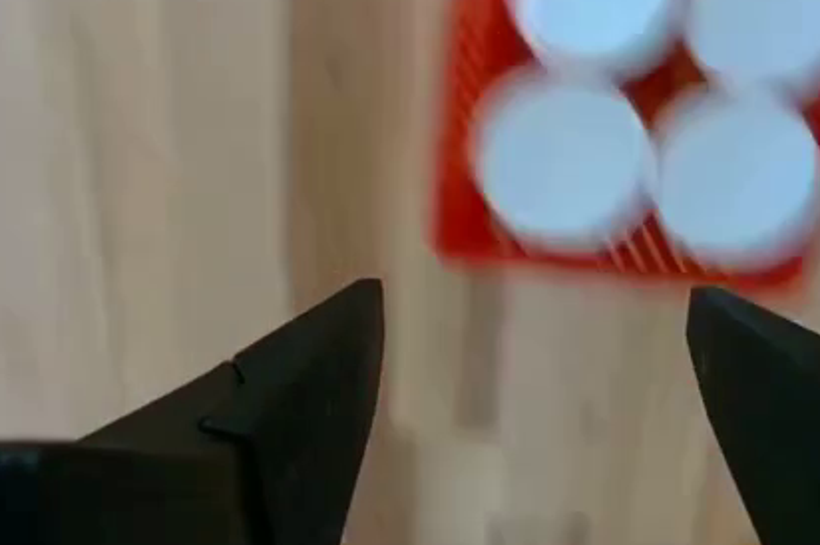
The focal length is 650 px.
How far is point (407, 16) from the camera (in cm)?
22.3
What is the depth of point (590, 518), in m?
0.270
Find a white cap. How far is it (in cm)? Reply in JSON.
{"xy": [743, 187], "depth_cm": 16.7}
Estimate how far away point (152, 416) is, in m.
0.062
